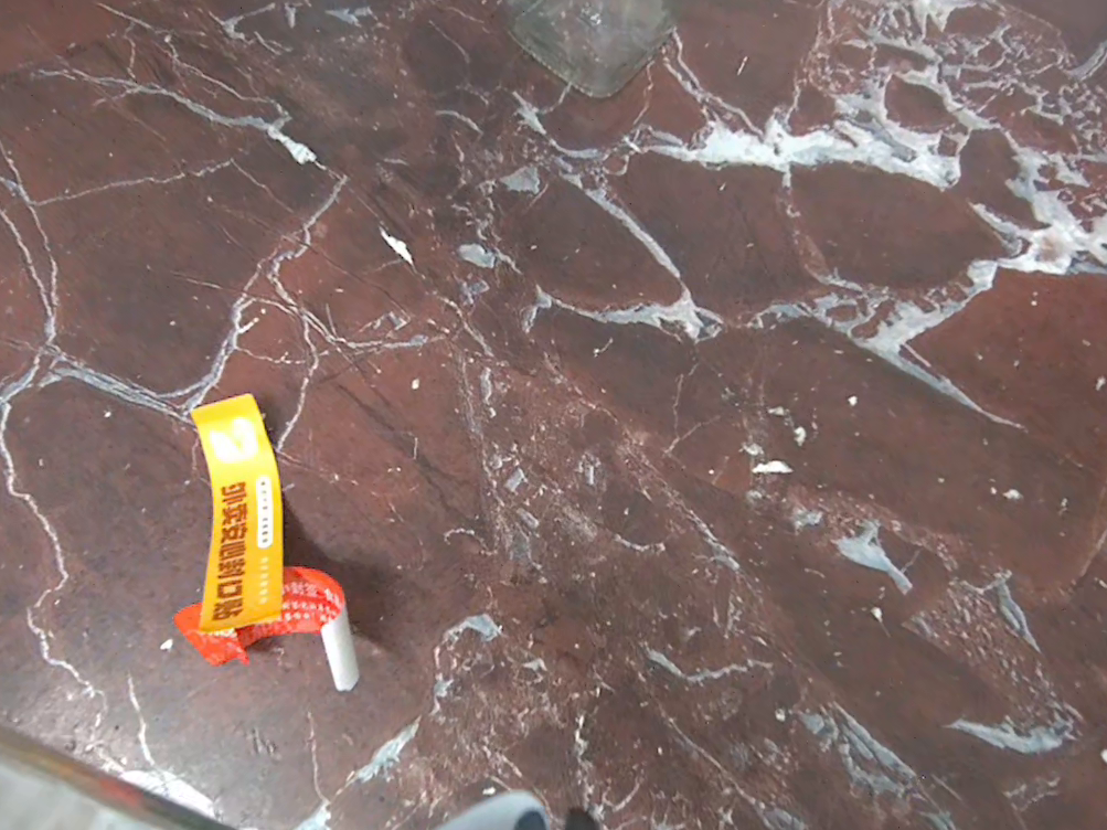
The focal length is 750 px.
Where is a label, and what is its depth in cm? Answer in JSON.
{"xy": [240, 597], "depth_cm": 20.4}
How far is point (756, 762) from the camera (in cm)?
21.7
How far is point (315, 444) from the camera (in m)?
0.24
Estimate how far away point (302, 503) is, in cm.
23.3
